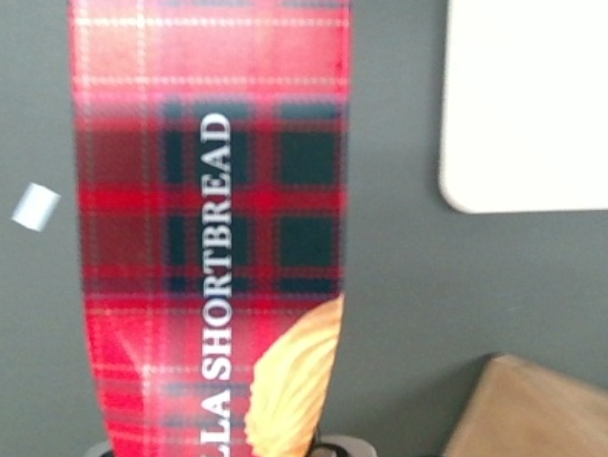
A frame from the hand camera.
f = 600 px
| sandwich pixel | can't see any sandwich |
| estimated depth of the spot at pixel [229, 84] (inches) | 3 |
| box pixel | [215, 235] |
